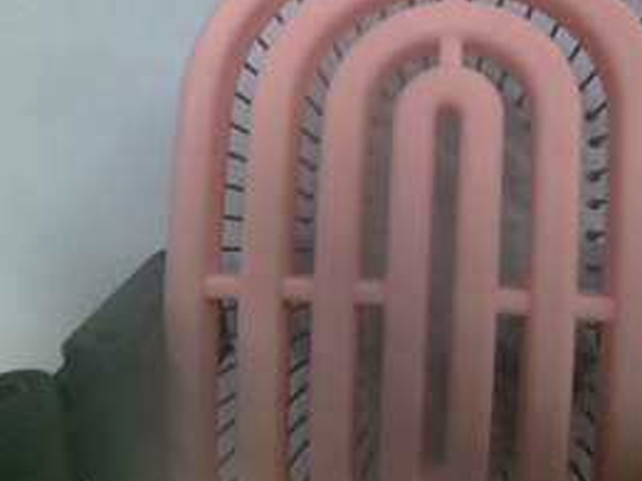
### Give a pixel on the pink oval plastic hairbrush, and its distance along the optical axis in m. Not visible? Then just say "missing".
(467, 245), 0.063 m

